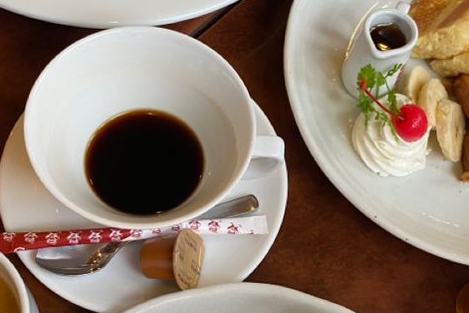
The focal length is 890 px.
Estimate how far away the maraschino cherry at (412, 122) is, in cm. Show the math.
Edge pixels: (410, 102), (410, 143)
Actual size ~ 2.3 cm
Size in the image = 143 - 102 = 41 px
Depth = focal length * actual size / size in the image = 890 * 2.3 / 41 = 49.9 cm
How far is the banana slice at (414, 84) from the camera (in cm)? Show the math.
Edge pixels: (425, 64), (406, 97)
Actual size ~ 2.3 cm
Size in the image = sqrt((425 - 406)**2 + (97 - 64)**2) = 38 px
Depth = focal length * actual size / size in the image = 890 * 2.3 / 38 = 53.9 cm
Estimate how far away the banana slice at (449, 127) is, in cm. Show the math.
Edge pixels: (451, 100), (447, 160)
Actual size ~ 3.6 cm
Size in the image = sqrt((451 - 447)**2 + (160 - 100)**2) = 60 px
Depth = focal length * actual size / size in the image = 890 * 3.6 / 60 = 53.4 cm
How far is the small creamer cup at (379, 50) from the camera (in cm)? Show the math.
Edge pixels: (404, 4), (353, 97)
Actual size ~ 6.1 cm
Size in the image = sqrt((404 - 353)**2 + (97 - 4)**2) = 106 px
Depth = focal length * actual size / size in the image = 890 * 6.1 / 106 = 51.2 cm
